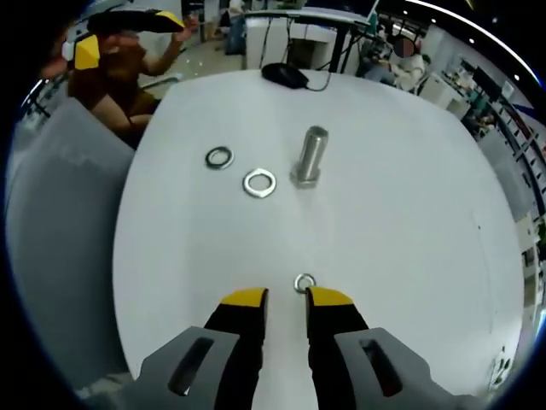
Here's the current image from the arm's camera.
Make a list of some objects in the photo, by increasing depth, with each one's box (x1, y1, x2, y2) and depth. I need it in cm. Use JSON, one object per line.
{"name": "small metal ring", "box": [293, 273, 316, 294], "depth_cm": 15.0}
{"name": "silver metal bolt", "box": [290, 126, 328, 188], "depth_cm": 17.8}
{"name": "silver metal nut", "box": [290, 163, 321, 189], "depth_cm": 19.2}
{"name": "small metal ring", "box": [243, 168, 276, 198], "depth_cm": 19.6}
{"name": "white desk", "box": [113, 71, 523, 410], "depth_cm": 19.8}
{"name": "small metal ring", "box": [206, 146, 235, 170], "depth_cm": 20.5}
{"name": "black computer mouse", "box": [261, 63, 309, 89], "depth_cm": 28.9}

